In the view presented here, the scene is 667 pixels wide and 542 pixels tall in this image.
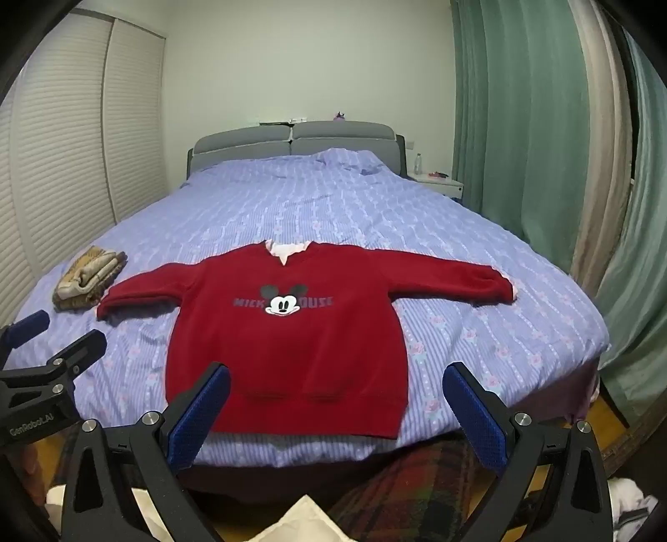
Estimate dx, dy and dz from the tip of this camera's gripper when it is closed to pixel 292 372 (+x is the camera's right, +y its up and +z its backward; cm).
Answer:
(-6.0, -7.4, -18.5)

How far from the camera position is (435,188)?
2071 millimetres

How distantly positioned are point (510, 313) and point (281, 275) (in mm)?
445

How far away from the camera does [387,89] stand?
1804 mm

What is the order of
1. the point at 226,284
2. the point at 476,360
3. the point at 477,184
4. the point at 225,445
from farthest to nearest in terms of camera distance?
the point at 477,184 > the point at 226,284 > the point at 476,360 > the point at 225,445

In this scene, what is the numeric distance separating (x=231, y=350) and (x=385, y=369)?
210mm

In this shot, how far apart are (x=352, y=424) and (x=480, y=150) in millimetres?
2155

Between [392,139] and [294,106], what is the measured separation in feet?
3.032

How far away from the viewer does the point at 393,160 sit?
1914 mm

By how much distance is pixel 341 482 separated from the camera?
309mm

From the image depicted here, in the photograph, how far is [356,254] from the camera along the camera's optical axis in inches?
20.45

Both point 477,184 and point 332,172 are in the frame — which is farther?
point 477,184

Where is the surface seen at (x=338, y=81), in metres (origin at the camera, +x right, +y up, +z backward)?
(0.002, 1.818, -1.763)

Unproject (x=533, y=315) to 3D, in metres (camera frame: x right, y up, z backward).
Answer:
(0.380, -0.057, -0.394)

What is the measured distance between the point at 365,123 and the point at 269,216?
5.562 ft

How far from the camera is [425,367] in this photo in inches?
12.74

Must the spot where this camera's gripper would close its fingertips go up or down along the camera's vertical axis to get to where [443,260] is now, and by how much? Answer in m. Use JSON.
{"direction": "up", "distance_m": 0.090}

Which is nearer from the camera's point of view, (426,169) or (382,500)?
(382,500)

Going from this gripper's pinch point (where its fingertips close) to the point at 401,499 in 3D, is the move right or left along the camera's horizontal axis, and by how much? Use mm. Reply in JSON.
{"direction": "right", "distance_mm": 67}

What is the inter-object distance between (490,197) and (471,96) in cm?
91.8

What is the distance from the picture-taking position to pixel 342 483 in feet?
1.017

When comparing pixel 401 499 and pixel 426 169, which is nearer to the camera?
pixel 401 499

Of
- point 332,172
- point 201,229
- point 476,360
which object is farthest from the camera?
point 332,172

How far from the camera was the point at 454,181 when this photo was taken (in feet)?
6.900

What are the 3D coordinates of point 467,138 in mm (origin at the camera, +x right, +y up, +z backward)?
(1116, 1283, -1766)

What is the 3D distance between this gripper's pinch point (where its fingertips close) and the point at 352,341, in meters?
0.226

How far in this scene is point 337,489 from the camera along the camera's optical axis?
31.4 cm
